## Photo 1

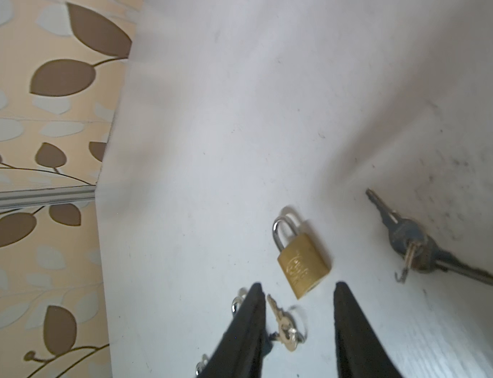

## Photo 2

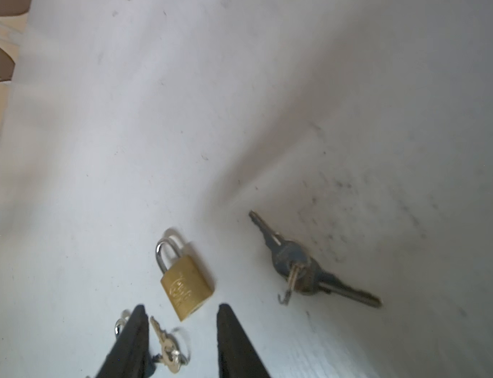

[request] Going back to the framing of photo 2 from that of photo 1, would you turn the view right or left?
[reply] Right.
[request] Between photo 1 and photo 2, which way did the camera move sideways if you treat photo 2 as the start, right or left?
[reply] Left.
